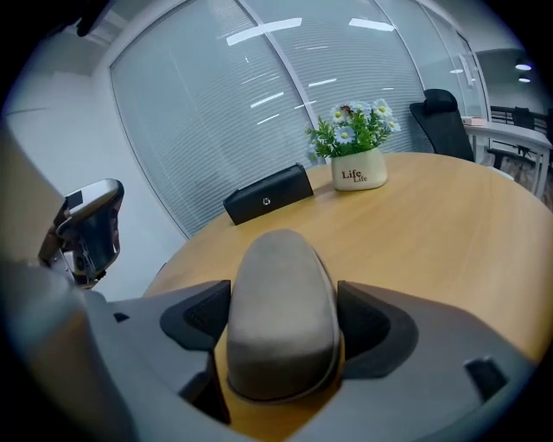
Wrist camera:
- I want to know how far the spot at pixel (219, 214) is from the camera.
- 0.807 m, roughly.
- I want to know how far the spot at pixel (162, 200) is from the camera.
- 0.712 m, roughly.
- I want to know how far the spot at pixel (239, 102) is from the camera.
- 0.532 m, roughly.
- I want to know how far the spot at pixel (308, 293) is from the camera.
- 0.075 m, roughly.
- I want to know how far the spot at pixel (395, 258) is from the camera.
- 0.102 m, roughly.
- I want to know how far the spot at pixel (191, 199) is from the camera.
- 0.741 m, roughly.
